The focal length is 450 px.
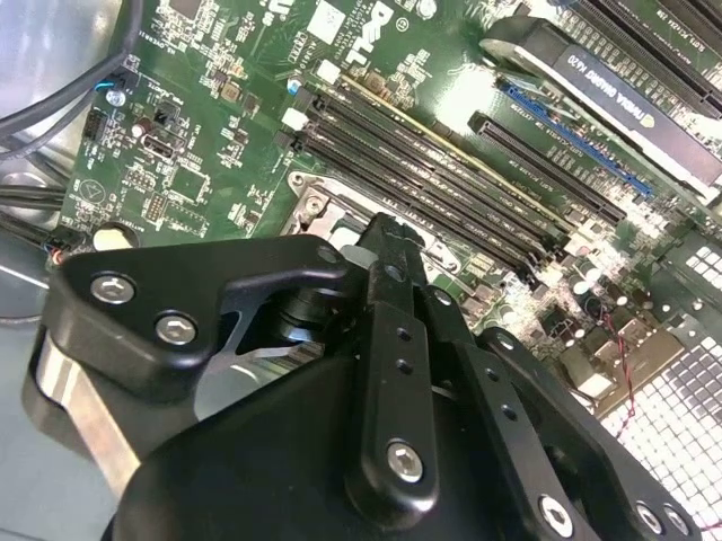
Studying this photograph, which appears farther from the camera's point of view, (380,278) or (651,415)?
(651,415)

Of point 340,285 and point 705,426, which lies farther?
point 705,426

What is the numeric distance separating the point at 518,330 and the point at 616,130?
0.491ft

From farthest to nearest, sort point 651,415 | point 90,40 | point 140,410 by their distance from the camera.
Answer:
1. point 651,415
2. point 90,40
3. point 140,410

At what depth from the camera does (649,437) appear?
224 mm

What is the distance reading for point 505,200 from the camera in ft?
0.73

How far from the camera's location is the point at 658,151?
0.14 metres

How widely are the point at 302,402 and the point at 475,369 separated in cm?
3.7

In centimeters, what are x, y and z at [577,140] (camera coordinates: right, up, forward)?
(10.0, 5.9, 20.4)

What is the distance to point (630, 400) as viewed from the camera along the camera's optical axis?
24.2 cm

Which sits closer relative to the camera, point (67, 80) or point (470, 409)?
point (470, 409)

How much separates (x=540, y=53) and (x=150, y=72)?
15.9 cm

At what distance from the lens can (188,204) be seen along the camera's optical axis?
0.22m

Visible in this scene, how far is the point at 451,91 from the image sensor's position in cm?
19.8

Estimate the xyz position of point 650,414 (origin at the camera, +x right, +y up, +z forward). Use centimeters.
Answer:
(15.1, -7.6, 22.9)

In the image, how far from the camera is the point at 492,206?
223 mm

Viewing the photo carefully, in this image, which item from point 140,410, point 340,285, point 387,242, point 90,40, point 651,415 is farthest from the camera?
point 651,415

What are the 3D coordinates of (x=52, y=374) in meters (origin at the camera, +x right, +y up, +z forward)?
(-0.049, -0.017, 0.071)

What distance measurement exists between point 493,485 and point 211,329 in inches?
2.02

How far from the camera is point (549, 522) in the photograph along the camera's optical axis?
6.2cm

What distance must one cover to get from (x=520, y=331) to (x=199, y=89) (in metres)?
0.21

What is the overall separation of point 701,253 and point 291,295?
0.725 feet

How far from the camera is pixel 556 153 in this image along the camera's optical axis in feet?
0.69
